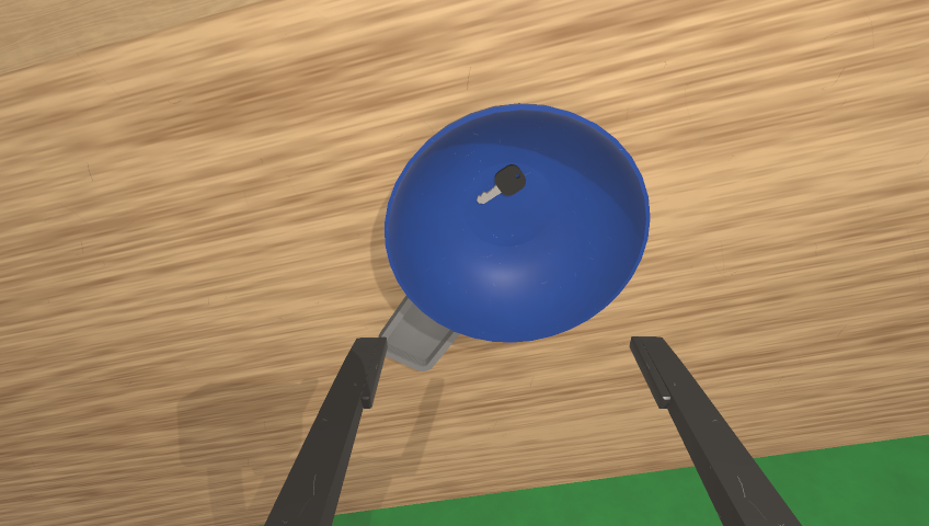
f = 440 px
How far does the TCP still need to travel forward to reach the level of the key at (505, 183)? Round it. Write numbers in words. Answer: Ten inches.
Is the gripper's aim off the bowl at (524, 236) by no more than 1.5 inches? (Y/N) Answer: N.
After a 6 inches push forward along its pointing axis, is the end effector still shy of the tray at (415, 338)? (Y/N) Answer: Y.
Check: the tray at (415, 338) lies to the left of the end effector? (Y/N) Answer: Y.
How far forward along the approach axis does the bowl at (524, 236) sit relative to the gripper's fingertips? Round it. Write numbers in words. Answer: Ten inches.
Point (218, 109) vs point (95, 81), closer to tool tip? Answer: Point (218, 109).
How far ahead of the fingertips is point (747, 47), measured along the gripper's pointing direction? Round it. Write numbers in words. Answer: Ten inches.
